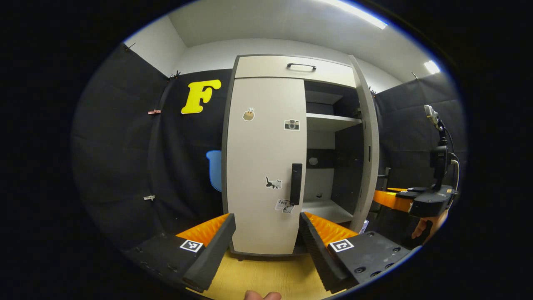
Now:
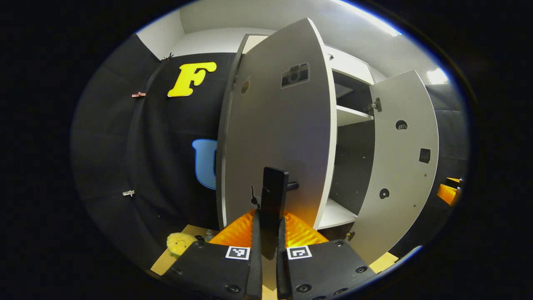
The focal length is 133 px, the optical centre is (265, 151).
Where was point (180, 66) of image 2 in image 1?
[189, 85]
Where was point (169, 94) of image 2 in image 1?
[182, 111]
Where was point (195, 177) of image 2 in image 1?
[210, 185]
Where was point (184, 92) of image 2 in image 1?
[195, 109]
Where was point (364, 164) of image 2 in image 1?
[357, 166]
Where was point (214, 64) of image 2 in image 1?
[218, 81]
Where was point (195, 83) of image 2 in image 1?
[204, 101]
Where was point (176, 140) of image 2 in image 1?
[192, 151]
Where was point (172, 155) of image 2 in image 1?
[189, 164]
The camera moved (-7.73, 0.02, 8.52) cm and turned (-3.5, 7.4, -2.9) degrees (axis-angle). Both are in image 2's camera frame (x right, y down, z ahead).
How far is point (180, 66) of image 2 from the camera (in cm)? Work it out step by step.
Same point in image 1: (189, 85)
Lens distortion: too large to triangulate
Estimated depth ≈ 59.2 cm
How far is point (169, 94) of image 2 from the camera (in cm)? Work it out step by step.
Same point in image 1: (182, 111)
Lens distortion: too large to triangulate
Estimated depth ≈ 59.3 cm
